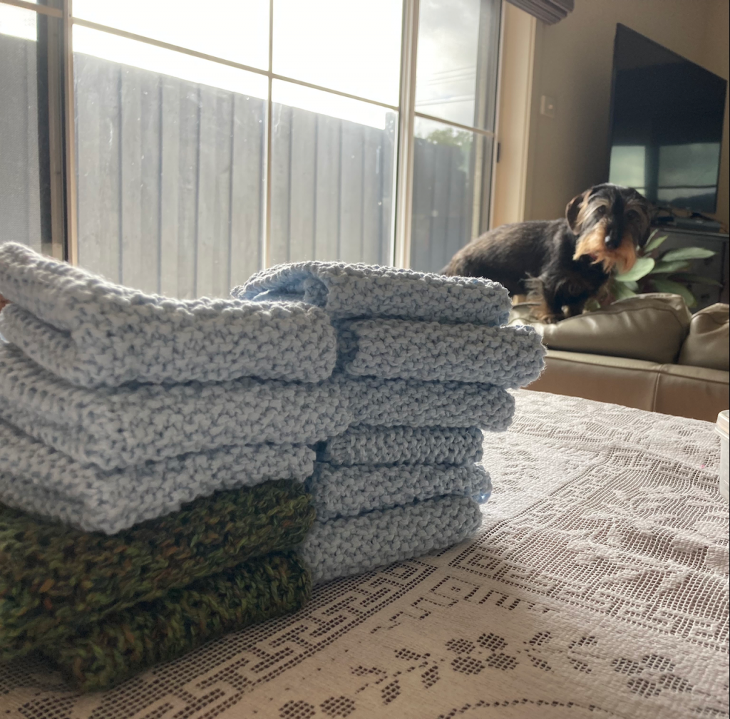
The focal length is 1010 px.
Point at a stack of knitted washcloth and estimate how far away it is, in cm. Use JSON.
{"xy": [404, 407], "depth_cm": 47.8}
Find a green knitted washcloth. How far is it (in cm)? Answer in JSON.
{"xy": [183, 621], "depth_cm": 42.7}
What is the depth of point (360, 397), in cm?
47.1
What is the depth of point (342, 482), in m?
0.470
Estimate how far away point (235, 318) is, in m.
0.437
